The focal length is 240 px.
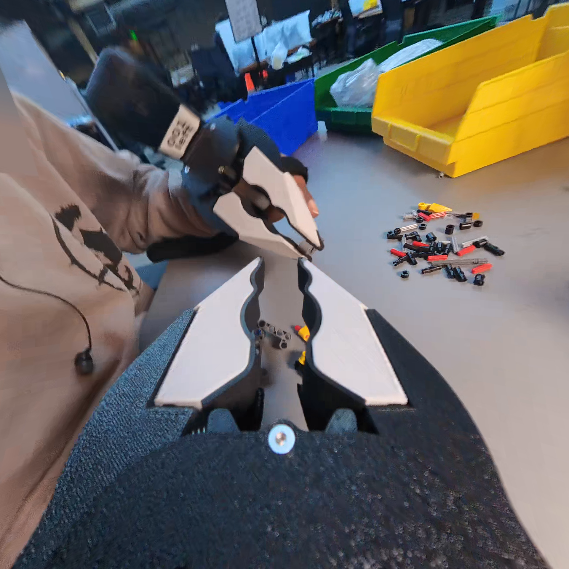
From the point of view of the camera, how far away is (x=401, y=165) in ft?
1.24

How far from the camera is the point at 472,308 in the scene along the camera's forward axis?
7.52 inches

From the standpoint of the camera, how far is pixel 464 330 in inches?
7.13

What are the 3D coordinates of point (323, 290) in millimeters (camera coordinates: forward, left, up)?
(105, -17, -3)

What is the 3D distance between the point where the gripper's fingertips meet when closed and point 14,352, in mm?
212

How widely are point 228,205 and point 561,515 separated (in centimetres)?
26.9

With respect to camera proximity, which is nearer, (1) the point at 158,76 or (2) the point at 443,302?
(2) the point at 443,302

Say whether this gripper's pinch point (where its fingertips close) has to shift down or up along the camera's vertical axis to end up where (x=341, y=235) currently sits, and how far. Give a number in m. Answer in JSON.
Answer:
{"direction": "up", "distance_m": 0.047}

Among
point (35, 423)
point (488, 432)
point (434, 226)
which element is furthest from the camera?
point (434, 226)

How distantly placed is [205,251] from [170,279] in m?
0.06

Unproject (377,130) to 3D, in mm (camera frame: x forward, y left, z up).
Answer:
(410, -161, 265)

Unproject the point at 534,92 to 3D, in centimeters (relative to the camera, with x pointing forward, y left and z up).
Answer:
(25.1, -26.3, 20.2)

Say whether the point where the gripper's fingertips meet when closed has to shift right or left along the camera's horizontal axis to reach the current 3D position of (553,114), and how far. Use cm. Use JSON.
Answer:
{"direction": "right", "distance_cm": 30.9}

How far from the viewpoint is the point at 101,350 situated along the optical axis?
0.742ft

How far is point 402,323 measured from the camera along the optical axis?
0.20 meters

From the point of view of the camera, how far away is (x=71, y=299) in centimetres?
22.3

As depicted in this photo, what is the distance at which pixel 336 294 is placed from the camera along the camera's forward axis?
0.10 m

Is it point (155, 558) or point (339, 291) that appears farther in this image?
point (339, 291)

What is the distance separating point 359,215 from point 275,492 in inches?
12.60

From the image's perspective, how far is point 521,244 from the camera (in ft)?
0.72

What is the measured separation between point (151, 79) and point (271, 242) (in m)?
0.13

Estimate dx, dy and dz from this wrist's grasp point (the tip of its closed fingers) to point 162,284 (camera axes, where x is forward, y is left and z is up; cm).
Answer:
(18.8, 17.4, -1.5)

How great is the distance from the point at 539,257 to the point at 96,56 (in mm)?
7313

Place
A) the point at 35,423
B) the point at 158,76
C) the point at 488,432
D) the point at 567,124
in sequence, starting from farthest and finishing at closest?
the point at 158,76 → the point at 567,124 → the point at 35,423 → the point at 488,432

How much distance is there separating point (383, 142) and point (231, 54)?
8.807 ft

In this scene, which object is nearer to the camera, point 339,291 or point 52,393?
point 339,291

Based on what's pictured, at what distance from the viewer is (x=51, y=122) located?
0.28 m
